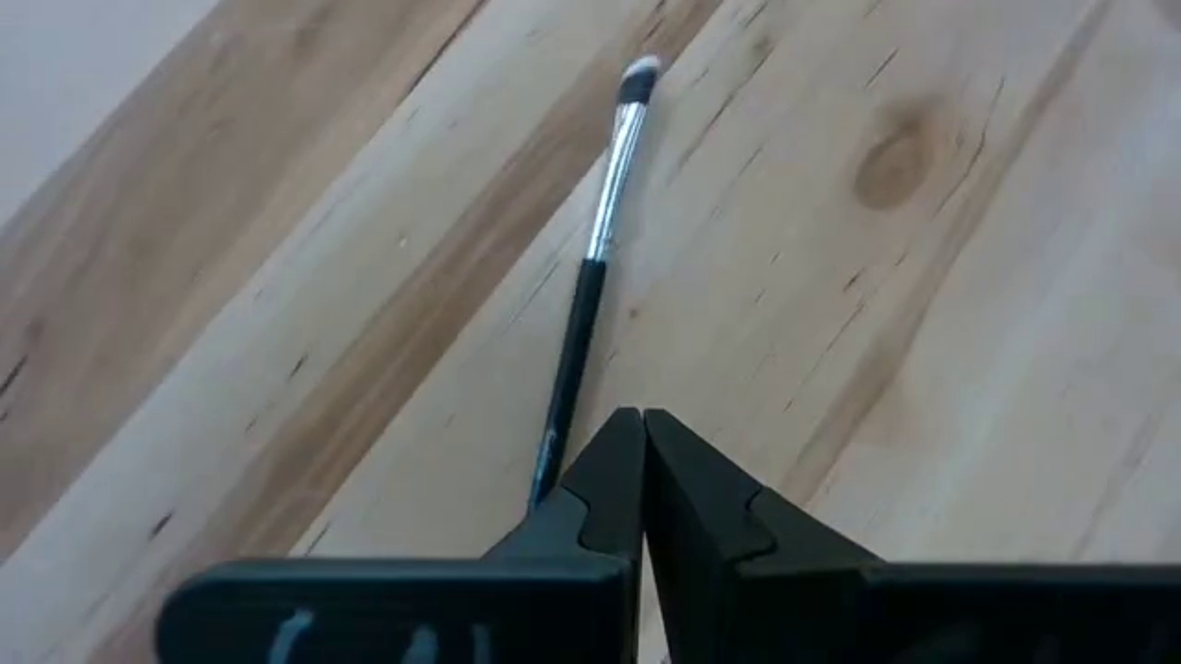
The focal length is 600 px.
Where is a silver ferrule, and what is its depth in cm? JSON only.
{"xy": [630, 113], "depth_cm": 14.9}
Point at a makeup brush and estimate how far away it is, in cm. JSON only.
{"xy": [641, 74], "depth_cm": 15.0}
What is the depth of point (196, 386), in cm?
12.8
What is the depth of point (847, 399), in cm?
15.9
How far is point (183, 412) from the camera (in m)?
0.128
